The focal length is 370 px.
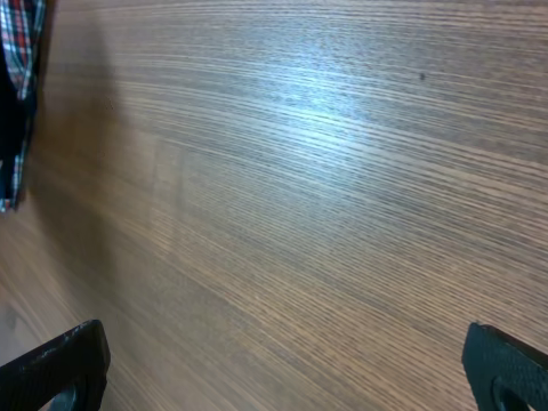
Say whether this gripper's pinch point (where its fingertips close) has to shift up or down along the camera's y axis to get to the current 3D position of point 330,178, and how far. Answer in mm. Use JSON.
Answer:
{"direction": "up", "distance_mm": 51}

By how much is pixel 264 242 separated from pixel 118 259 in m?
0.196

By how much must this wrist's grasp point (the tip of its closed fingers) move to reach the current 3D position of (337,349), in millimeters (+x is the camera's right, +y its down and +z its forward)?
(35, 56, 135)

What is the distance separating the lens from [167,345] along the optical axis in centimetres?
34.0

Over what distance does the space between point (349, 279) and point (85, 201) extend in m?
0.324

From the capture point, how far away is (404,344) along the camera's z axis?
0.202m

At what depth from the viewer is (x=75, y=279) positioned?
1.457 ft

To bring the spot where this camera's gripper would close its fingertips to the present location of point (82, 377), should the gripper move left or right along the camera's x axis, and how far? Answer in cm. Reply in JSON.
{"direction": "left", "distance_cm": 4.8}

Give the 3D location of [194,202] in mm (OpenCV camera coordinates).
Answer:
(-64, -2, 305)

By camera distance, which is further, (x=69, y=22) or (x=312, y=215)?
(x=69, y=22)

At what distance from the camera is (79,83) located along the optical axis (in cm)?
41.1

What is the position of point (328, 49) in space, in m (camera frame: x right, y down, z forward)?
(0.033, -0.094, 0.221)

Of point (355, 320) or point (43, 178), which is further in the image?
point (43, 178)

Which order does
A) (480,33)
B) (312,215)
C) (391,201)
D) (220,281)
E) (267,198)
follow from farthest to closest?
1. (220,281)
2. (267,198)
3. (312,215)
4. (391,201)
5. (480,33)

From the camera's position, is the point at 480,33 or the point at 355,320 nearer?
the point at 480,33

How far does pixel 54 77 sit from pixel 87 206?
165 mm

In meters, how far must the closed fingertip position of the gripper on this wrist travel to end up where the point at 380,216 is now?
0.128

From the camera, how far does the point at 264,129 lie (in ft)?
0.837

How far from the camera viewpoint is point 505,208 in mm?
168

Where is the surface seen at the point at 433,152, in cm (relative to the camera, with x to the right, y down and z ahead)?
(8.3, -2.7, 18.7)

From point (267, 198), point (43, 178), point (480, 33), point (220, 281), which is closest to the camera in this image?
point (480, 33)

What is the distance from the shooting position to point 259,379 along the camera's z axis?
27.2cm

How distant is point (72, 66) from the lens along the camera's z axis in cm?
42.0

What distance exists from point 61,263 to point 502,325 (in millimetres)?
473

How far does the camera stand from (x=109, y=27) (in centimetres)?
36.9

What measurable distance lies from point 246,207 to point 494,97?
0.169 m

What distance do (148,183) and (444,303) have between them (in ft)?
0.864
